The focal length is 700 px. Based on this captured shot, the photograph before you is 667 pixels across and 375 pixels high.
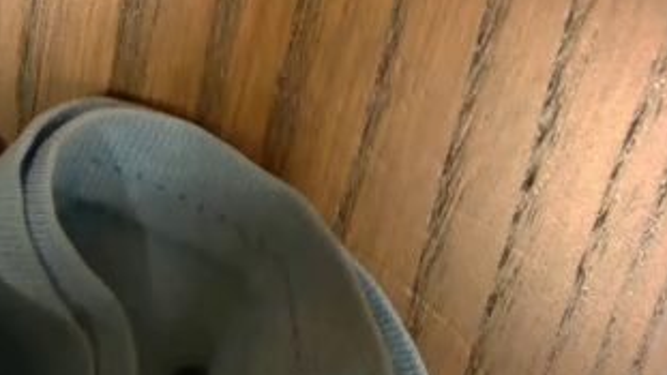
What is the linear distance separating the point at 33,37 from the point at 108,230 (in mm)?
26

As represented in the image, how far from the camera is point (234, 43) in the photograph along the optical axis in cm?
8.4

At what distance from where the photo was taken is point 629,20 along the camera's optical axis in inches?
3.46

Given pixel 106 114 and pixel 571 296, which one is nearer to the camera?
pixel 106 114

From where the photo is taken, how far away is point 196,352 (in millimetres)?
86

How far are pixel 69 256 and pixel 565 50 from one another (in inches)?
2.52

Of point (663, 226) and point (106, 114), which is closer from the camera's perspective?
point (106, 114)

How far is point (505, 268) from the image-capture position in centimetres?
9.8

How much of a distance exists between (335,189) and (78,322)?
0.119ft

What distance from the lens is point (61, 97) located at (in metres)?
0.084

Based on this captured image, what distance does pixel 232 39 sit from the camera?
0.275 ft

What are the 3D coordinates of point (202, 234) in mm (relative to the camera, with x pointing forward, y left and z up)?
(84, 16, -6)

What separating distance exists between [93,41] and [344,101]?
0.032m

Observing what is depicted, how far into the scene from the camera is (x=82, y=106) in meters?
0.078

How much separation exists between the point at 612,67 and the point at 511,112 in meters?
0.013

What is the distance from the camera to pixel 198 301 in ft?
0.281

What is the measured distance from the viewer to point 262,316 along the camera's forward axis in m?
0.086

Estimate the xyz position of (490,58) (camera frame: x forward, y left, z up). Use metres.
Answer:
(0.088, -0.018, 0.016)

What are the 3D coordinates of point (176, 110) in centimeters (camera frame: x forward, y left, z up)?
(8.6, 2.0, 1.0)
